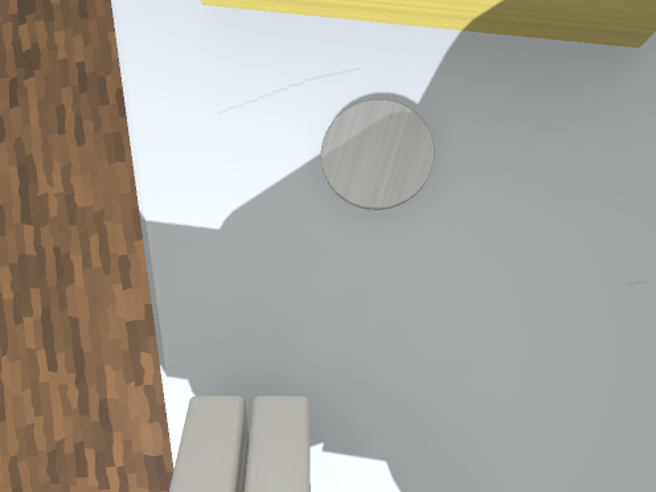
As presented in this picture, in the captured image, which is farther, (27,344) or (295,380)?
(27,344)

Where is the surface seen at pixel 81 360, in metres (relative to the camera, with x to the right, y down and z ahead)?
(-0.385, 0.179, 0.807)

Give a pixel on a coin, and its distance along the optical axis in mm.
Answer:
[377,154], 114 mm

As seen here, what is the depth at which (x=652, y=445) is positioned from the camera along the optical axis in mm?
103

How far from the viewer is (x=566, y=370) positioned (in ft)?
0.348

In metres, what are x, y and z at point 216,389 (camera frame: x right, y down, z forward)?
(-0.024, 0.030, 0.110)

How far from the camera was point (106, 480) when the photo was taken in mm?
774

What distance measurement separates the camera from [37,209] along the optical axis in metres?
0.853

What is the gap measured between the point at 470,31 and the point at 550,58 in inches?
0.70

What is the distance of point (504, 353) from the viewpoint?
0.107 metres

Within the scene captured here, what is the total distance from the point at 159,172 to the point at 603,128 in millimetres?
95

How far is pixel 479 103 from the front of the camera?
0.116m

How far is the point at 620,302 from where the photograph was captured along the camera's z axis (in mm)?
108

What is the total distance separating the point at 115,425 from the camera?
2.581ft

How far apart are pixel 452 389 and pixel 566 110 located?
0.204 ft

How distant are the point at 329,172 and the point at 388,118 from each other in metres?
0.017

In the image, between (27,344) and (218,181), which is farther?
(27,344)

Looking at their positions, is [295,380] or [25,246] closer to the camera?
[295,380]
